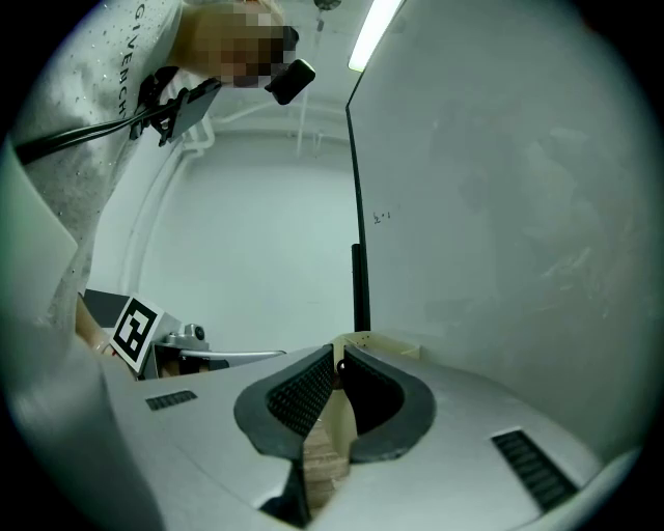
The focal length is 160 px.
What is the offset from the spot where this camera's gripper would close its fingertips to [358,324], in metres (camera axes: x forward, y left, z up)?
(0.163, -0.054, -0.054)

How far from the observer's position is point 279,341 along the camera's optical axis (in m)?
1.406

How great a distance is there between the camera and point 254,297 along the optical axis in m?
1.438

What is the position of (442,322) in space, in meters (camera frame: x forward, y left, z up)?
(0.133, -0.111, -0.058)

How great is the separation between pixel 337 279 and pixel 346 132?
2.152 metres

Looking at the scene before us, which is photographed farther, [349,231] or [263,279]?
[349,231]

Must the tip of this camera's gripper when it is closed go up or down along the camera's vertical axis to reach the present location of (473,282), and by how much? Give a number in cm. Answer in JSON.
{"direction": "up", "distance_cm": 3.7}

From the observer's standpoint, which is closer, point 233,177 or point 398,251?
point 398,251

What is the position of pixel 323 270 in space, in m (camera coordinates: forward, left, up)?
(1.657, 0.093, -0.060)

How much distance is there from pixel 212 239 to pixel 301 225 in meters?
1.000

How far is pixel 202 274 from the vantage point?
4.435 ft

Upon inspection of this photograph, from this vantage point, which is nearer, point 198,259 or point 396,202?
point 396,202

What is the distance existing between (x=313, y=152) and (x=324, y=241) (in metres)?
1.399

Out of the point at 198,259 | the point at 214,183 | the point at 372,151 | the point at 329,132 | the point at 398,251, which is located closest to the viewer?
the point at 398,251

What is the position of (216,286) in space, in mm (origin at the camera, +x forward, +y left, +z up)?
(1364, 1164, -224)

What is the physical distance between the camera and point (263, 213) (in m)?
1.632

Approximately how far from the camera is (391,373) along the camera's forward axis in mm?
61

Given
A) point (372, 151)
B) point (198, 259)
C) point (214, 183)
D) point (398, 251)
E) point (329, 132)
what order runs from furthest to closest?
point (329, 132), point (214, 183), point (198, 259), point (372, 151), point (398, 251)

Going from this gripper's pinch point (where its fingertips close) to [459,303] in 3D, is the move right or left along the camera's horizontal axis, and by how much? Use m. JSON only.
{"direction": "right", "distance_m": 0.125}

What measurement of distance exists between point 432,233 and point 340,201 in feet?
6.239

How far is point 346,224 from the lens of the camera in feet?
6.042

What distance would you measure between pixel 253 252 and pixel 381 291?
157.3 centimetres

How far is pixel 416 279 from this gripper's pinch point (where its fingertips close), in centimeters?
13.1

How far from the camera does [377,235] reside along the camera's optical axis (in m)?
0.257

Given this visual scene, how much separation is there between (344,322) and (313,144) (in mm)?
2489

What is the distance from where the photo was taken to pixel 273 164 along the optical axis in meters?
1.798

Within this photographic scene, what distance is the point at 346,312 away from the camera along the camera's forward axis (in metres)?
1.618
